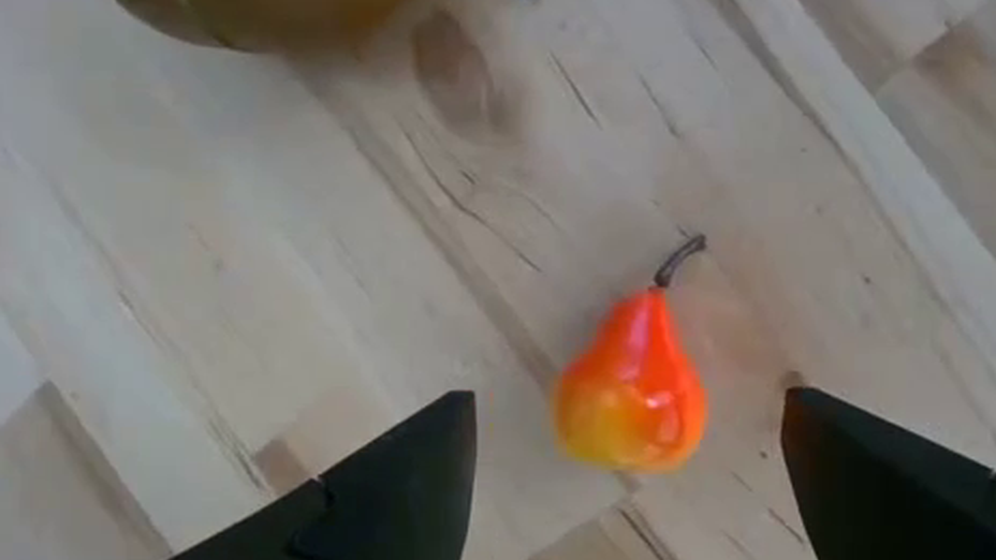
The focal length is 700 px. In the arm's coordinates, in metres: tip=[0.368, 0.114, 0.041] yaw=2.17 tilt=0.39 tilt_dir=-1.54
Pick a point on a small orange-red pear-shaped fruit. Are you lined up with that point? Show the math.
Small orange-red pear-shaped fruit: at (627, 393)
Going straight down, the gripper lands at: (687, 363)
Gap right in the image ≈ -0.011 m
Gap up in the image ≈ -0.006 m
Image right, in the arm's axes = (cos(yaw), sin(yaw)) = (cos(2.17), sin(2.17)) = (-0.564, 0.826)
Image up, in the arm's axes = (-sin(yaw), cos(yaw)) = (-0.826, -0.564)
Move = gap right × image right + gap up × image up = -0.011 × (-0.564, 0.826) + (-0.006) × (-0.826, -0.564) = (0.011, -0.006) m
Goal = tip + move = (0.368, 0.114) + (0.011, -0.006) = (0.379, 0.108) m
Distance to move = √(0.011² + (-0.006)²) = 0.013 m
Lined up (within 0.02 m)? 0.013 < 0.02, so yes
